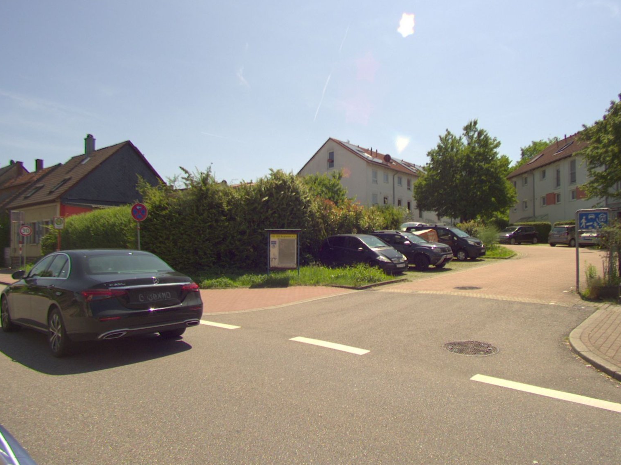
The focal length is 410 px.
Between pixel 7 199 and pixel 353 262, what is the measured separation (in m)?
36.6

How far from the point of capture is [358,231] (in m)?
19.6

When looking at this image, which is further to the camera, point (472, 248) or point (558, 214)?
point (558, 214)

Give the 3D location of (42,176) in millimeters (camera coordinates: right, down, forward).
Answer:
(-25569, -5222, 40375)

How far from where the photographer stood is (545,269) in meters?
15.0

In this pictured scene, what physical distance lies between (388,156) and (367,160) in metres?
6.14

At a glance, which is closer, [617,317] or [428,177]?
[617,317]

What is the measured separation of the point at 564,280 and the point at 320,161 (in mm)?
39810

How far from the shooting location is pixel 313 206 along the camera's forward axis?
17.7 metres

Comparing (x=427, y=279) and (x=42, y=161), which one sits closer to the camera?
(x=427, y=279)

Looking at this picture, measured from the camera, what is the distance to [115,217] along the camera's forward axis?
18.3m

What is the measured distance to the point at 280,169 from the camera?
16.8 metres

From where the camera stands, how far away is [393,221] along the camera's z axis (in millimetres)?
22561

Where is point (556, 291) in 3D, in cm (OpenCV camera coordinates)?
(632, 148, 1026)

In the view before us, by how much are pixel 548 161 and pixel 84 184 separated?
137ft

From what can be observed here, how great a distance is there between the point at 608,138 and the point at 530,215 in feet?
66.4

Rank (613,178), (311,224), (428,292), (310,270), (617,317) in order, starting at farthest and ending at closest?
(613,178) → (311,224) → (310,270) → (428,292) → (617,317)

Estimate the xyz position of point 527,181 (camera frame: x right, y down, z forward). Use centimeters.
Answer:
(2429, -556, 4494)

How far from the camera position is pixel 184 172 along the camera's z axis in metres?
14.8

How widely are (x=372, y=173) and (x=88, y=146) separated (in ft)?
93.2

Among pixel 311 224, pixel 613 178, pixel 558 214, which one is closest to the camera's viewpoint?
pixel 311 224

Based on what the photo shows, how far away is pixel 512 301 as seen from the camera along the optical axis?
9.02 m

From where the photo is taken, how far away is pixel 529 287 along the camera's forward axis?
36.2 feet
